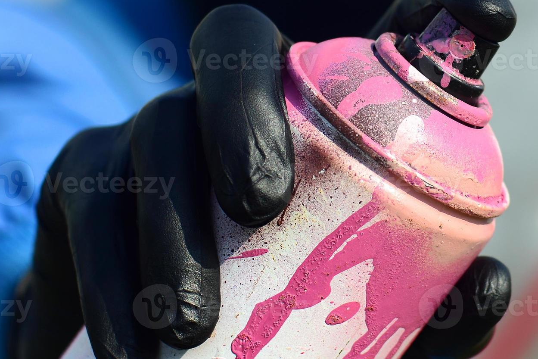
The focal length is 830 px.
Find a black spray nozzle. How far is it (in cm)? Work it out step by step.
Location: (450, 56)
Edges: (409, 34), (483, 86)
Size in pixels = √((483 − 409)² + (86 − 34)²) = 90 px
Real size ≈ 2.5 cm
Depth = focal length × real size ÷ size in pixels = 830 × 2.5 ÷ 90 = 23.1 cm
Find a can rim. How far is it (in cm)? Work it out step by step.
Location: (388, 156)
Edges: (290, 73), (493, 216)
Size in pixels = √((493 − 290)² + (216 − 73)²) = 248 px
Real size ≈ 6.3 cm
Depth = focal length × real size ÷ size in pixels = 830 × 6.3 ÷ 248 = 21.1 cm
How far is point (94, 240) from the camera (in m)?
0.237
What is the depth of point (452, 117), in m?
0.219
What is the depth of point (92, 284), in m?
0.228
